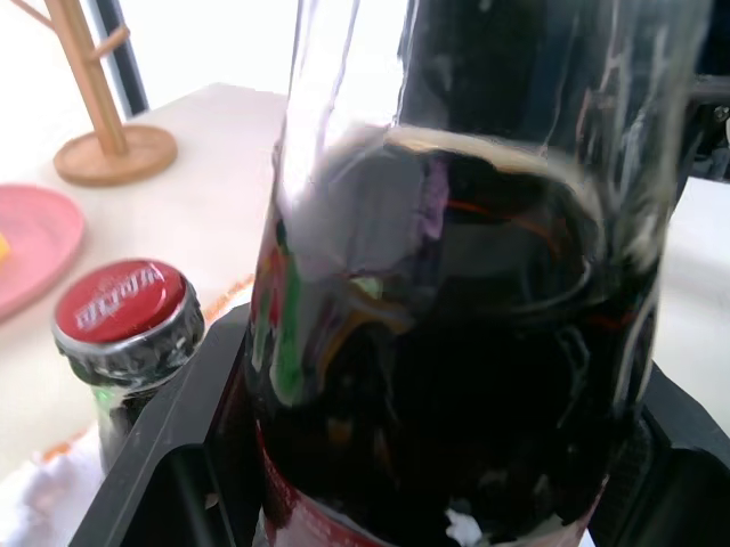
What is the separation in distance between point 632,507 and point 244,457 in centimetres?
5.5

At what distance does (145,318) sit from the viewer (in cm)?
8.6

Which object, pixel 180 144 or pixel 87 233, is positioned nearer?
pixel 87 233

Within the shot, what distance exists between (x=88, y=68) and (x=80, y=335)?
488 millimetres

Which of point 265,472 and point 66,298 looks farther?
point 66,298

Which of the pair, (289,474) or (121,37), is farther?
(121,37)

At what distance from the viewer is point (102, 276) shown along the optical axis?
3.92 inches

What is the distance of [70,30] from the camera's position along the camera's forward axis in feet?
1.423

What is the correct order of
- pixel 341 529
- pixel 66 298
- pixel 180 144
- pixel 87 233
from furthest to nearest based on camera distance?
pixel 180 144
pixel 87 233
pixel 66 298
pixel 341 529

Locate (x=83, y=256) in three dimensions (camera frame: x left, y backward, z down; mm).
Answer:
(241, -386, -17)

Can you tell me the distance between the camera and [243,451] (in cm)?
6.5

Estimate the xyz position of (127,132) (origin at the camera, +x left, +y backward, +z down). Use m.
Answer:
(0.290, -0.551, -0.179)

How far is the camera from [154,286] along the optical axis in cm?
9.5

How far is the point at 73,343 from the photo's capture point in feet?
0.288

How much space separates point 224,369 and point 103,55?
515 mm

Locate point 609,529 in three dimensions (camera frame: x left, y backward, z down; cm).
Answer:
(-3.6, -6.4, 3.7)

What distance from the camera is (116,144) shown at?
0.509 m

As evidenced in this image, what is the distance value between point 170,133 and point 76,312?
0.562 m

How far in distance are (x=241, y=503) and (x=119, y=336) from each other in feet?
0.132

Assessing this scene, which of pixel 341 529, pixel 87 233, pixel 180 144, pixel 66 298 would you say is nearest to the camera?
pixel 341 529

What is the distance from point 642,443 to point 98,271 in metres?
0.108

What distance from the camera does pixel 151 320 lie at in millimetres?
86

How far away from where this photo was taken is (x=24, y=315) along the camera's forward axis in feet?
1.094
